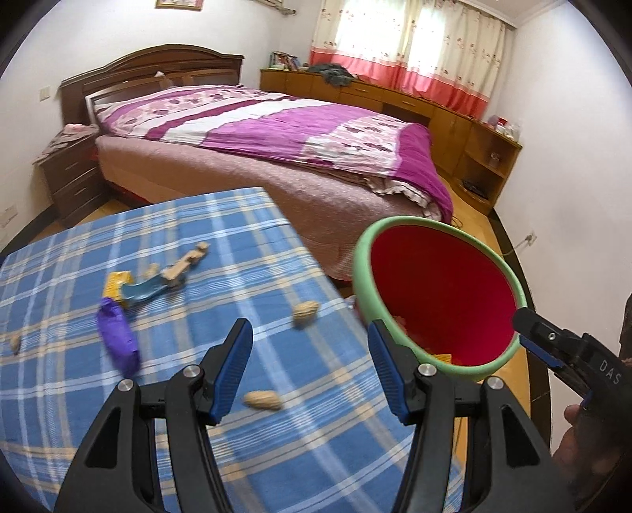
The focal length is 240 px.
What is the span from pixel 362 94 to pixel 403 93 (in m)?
0.491

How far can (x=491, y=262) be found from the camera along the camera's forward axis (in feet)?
0.972

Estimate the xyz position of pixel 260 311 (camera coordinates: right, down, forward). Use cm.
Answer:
(-5.0, 4.8, 22.3)

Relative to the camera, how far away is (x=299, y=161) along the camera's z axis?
69.3cm

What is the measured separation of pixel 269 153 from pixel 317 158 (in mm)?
162

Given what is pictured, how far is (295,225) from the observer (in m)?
0.719

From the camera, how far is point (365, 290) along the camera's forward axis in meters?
0.231

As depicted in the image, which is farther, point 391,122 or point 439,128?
point 439,128

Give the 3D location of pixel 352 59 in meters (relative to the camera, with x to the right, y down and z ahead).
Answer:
(0.505, -2.640, 2.338)

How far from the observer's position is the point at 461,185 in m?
2.029

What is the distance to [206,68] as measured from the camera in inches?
66.32

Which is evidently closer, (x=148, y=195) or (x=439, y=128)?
(x=148, y=195)

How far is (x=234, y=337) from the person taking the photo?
0.319 feet

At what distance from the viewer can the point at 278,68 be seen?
98.61 inches

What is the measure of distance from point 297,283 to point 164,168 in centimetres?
90.3

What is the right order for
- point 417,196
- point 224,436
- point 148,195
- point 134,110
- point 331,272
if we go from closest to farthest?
point 224,436, point 417,196, point 331,272, point 148,195, point 134,110

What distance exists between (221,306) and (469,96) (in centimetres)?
339.9

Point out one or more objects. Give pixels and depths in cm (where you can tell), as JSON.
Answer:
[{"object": "dark wooden nightstand", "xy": [69, 173]}, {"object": "bed", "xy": [253, 130], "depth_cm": 77.8}, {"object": "blue plaid cloth", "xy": [78, 408]}, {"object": "red trash bin", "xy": [439, 300], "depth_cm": 40.1}, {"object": "crumpled purple wrapper", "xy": [119, 336], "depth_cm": 14.8}]
